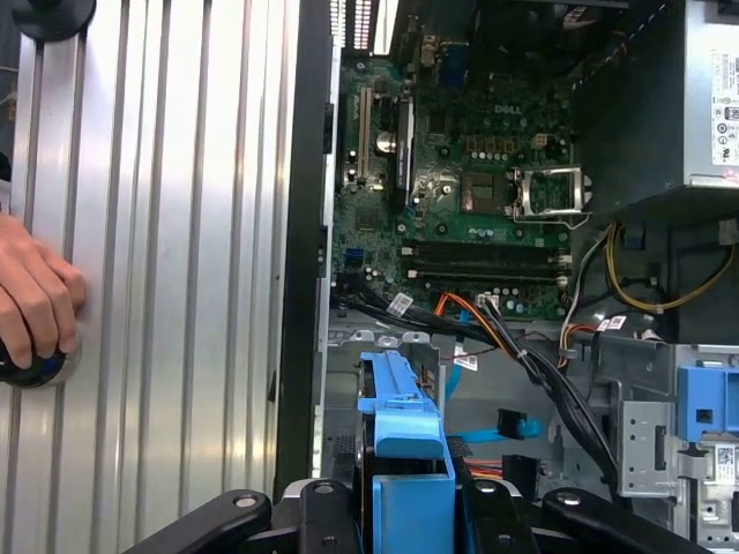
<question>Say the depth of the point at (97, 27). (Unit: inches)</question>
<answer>17.7</answer>
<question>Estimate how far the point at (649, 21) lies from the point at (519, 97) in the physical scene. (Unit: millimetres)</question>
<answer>122</answer>
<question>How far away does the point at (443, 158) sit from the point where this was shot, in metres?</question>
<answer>0.438</answer>
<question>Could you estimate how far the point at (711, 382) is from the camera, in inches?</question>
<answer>11.1</answer>
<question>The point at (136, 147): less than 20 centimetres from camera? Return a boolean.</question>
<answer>False</answer>
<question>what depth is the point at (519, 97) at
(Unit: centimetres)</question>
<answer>44.4</answer>
